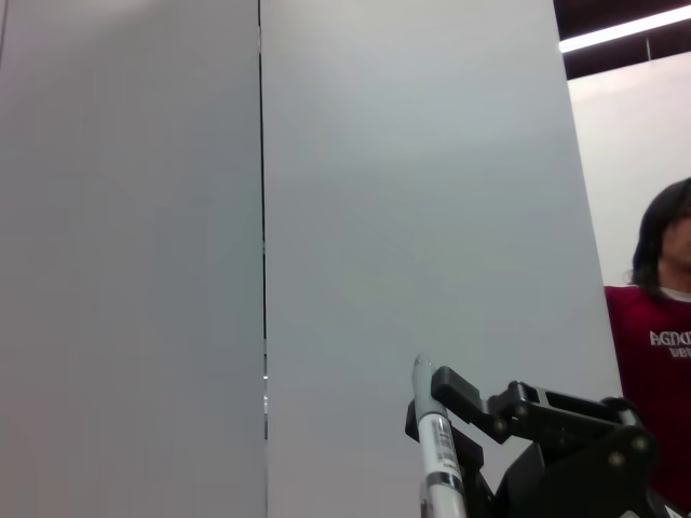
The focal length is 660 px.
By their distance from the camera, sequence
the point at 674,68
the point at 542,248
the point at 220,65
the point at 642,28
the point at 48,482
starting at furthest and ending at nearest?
1. the point at 642,28
2. the point at 674,68
3. the point at 220,65
4. the point at 542,248
5. the point at 48,482

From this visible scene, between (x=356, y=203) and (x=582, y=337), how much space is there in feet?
1.045

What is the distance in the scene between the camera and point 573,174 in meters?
0.763

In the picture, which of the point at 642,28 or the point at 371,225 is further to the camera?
the point at 642,28

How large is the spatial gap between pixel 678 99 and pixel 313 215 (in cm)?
285.7

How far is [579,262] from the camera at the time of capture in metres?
0.729

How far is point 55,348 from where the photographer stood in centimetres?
52.9

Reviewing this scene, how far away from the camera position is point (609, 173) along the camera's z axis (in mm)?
3133

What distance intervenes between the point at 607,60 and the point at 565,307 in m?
4.297

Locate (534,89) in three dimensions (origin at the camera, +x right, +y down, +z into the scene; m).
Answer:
(0.241, -0.213, 0.815)

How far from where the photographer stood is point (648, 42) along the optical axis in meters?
4.499

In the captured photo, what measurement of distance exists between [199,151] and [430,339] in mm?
349

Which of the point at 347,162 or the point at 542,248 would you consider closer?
the point at 542,248

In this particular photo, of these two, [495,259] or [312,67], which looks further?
[312,67]

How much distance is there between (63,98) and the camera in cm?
59.0

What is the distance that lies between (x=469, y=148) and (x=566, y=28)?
4.137 metres

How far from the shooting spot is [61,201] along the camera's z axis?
56.4 cm

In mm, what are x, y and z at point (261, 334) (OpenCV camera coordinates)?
(-98, 92, 835)

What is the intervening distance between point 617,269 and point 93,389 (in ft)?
9.276

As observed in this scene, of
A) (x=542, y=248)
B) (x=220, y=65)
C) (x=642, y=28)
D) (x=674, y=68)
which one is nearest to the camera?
(x=542, y=248)

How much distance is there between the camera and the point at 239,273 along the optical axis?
806 mm

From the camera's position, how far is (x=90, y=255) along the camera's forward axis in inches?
22.91

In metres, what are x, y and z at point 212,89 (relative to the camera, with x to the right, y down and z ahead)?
(-0.159, -0.218, 0.831)
